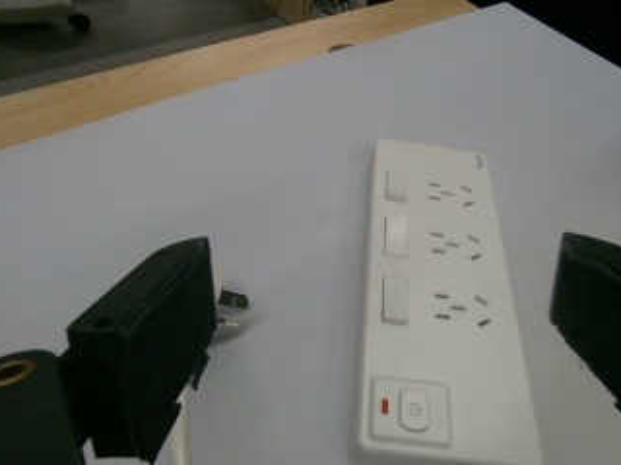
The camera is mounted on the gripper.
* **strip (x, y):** [433, 291]
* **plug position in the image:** [233, 301]
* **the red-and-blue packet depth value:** Not in this picture.
